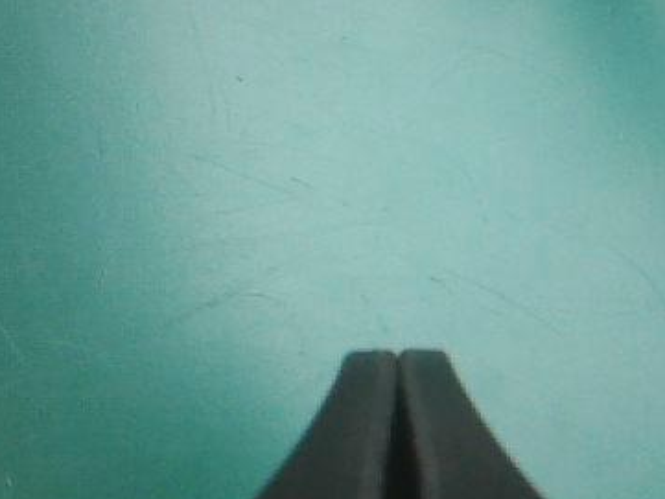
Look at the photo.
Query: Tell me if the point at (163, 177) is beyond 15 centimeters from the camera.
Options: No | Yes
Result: Yes
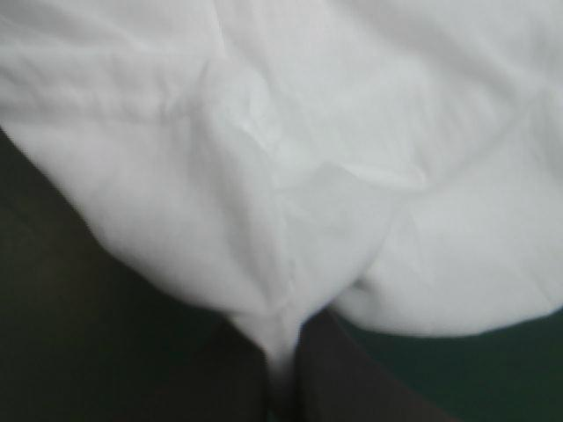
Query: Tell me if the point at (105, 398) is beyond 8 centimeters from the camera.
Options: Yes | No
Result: Yes
